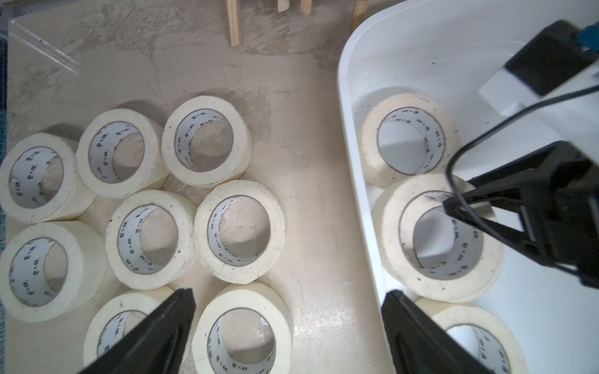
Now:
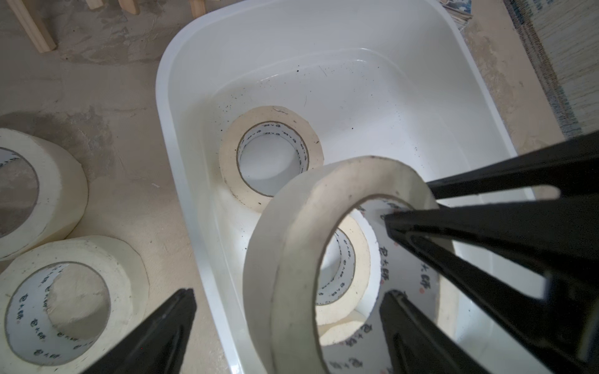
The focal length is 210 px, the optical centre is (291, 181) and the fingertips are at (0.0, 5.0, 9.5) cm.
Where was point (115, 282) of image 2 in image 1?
[275, 217]
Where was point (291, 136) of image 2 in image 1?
[425, 124]
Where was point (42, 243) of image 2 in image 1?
[230, 179]
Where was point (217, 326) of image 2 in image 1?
[372, 259]
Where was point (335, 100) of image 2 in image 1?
[472, 94]
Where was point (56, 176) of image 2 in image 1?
[244, 133]
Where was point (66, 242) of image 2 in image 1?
[246, 181]
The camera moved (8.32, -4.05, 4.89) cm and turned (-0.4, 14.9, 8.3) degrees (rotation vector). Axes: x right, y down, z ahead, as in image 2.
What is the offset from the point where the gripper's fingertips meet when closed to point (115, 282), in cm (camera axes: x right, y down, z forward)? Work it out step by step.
In image 1: (275, 217)
Lens distortion: small
With the camera's turn undone = (275, 217) rotated by (0.4, -14.9, -8.3) degrees = (224, 223)
Shift in x = 224 - 115 = 109 px
Pixels from centre = 224 - 291 = -67 px
Depth = (focal length * move right - pixels from centre * move ahead) / shift = (210 * 8.32 - (-67) * 4.89) / 109 = (1747.2 - (-327.63)) / 109 = 2074.83 / 109 = 19.0 cm
Right of the camera: about -15.9 cm
Down from the camera: about 8.6 cm
Offset = (right, down, depth) - fingertips = (-15.9, 8.6, 19.0) - (0.0, 5.0, 9.5) = (-15.9, 3.6, 9.5) cm
If I closed now, would that point be between the fingertips? no
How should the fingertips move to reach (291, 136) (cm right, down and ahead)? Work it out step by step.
In image 1: (425, 124)
Lens distortion: small
With the camera's turn undone = (425, 124) rotated by (0.4, -14.9, -8.3) degrees = (350, 116)
Shift in x = 350 - 291 = 59 px
Pixels from centre = 350 - 291 = 59 px
Depth = (focal length * move right - pixels from centre * move ahead) / shift = (210 * 8.32 - 59 * 4.89) / 59 = (1747.2 - 288.51) / 59 = 1458.69 / 59 = 24.7 cm
Right of the camera: about 0.1 cm
Down from the camera: about -5.0 cm
Offset = (right, down, depth) - fingertips = (0.1, -5.0, 24.7) - (0.0, 5.0, 9.5) = (0.1, -10.0, 15.2) cm
If I closed now, would that point be between the fingertips? no
